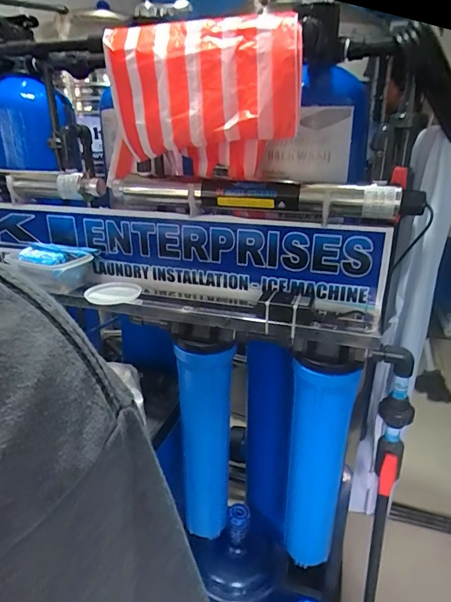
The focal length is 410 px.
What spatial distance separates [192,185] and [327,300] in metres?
0.34

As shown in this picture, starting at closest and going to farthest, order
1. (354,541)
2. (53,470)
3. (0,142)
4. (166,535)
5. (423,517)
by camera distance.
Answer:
(53,470) → (166,535) → (0,142) → (354,541) → (423,517)

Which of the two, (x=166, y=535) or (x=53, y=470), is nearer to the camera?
(x=53, y=470)

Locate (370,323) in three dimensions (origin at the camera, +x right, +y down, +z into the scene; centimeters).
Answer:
(24.9, 3.9, 71.4)

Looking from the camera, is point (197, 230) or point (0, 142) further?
point (0, 142)

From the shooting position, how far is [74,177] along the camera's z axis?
874mm

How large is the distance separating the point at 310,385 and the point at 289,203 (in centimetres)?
32.2

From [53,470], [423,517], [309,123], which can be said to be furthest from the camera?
[423,517]

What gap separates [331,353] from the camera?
2.365 ft

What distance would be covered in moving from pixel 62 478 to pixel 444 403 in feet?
7.50

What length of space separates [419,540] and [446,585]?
0.15 m

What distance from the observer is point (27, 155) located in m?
1.05

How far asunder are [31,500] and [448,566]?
1.68m

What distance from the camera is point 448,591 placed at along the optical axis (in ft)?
4.19

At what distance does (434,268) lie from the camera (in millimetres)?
966

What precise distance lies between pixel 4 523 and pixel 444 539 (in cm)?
173.7

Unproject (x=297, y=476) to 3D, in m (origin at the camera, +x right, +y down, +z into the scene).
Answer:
(0.151, 0.367, 0.866)

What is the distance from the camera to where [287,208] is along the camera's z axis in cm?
74.2

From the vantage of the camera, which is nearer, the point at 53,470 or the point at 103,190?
the point at 53,470

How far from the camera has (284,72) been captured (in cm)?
64.5

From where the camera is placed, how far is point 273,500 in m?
1.16

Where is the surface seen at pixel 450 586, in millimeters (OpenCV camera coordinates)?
(701, 888, 1291)

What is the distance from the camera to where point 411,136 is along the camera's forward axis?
0.79 m
